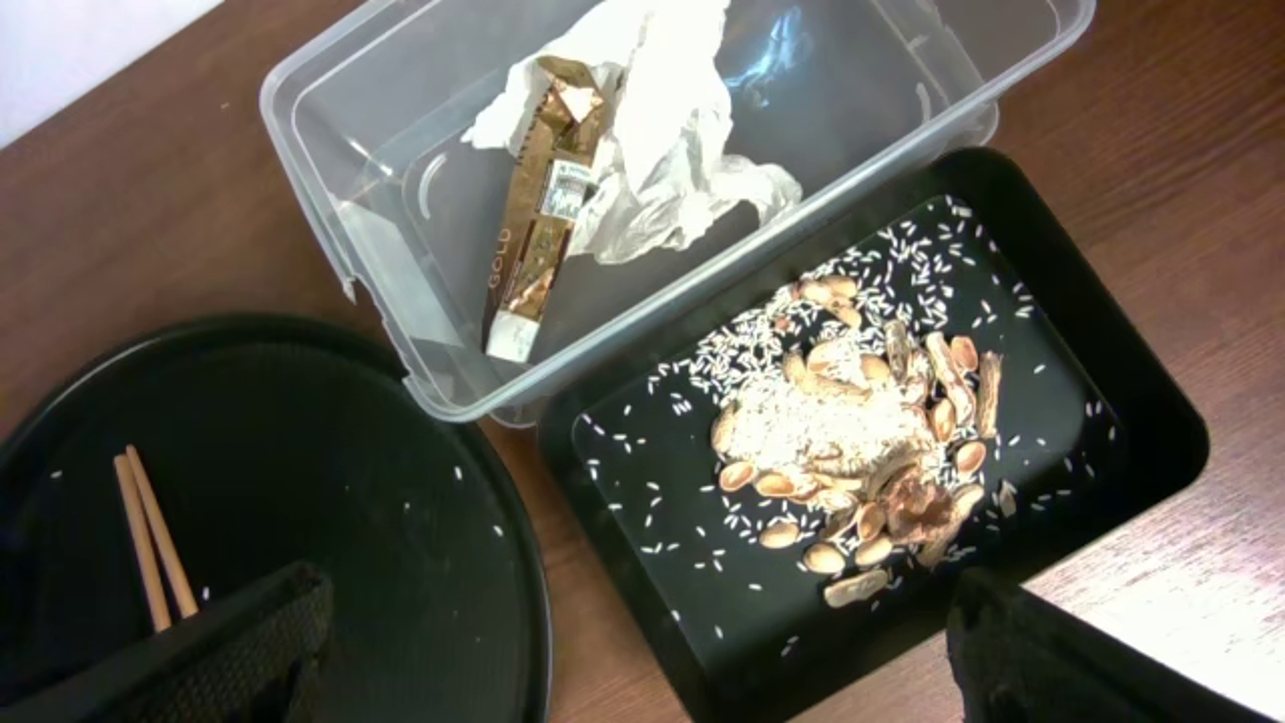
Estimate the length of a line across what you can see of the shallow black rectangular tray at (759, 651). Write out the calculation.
Actual size ~ 27.4 cm
Edge pixels: (614, 583), (1106, 294)
Apparent size = sqrt((1106 - 614)**2 + (583 - 294)**2) = 571 px
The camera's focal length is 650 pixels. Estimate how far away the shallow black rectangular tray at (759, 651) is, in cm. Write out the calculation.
Depth = focal length * actual size / apparent size = 650 * 27.4 / 571 = 31.2 cm
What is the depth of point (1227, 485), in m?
0.32
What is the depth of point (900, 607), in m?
0.33
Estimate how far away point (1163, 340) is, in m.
0.33
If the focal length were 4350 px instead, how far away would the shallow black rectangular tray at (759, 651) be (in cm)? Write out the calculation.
Depth = focal length * actual size / apparent size = 4350 * 27.4 / 571 = 208.7 cm
